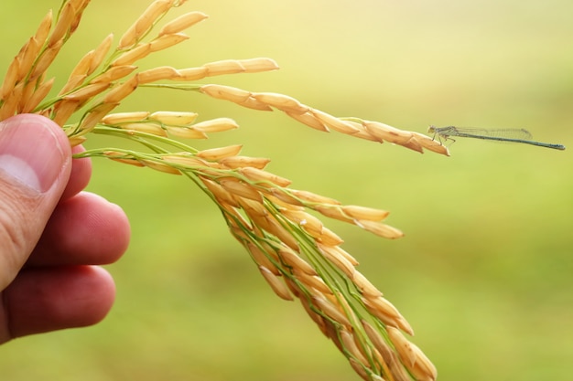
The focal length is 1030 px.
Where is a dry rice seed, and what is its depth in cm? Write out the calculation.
Location: (281, 102)
Edges: (252, 94), (308, 111)
Span in pixels = sqrt((308 - 252)**2 + (111 - 94)**2) = 59 px
Real span ~ 1.0 cm
Distance = focal length * real span / span in pixels = 1030 * 1.0 / 59 = 17.5 cm
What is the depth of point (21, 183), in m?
0.191
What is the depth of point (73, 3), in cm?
18.0
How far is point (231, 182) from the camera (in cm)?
17.8
